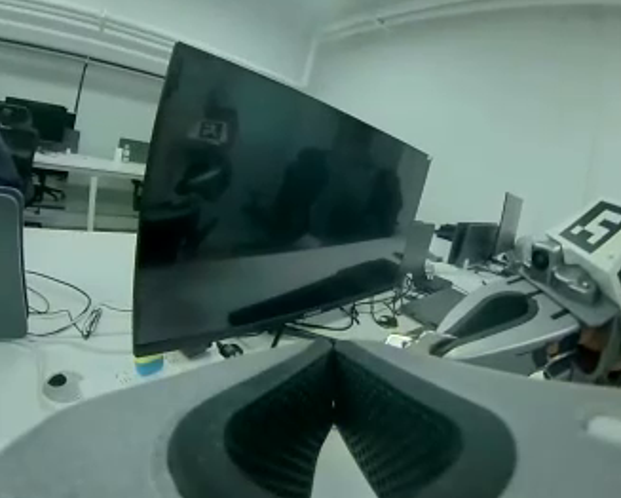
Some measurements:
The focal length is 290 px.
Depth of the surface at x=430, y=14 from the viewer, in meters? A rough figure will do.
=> Maybe 2.03 meters.
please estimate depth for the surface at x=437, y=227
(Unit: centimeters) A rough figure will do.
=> That's 244 centimeters.
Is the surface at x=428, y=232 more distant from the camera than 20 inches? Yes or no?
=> yes
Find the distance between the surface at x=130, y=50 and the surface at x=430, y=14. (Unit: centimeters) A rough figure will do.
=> About 309 centimeters.
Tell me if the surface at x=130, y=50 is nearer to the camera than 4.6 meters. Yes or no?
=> yes
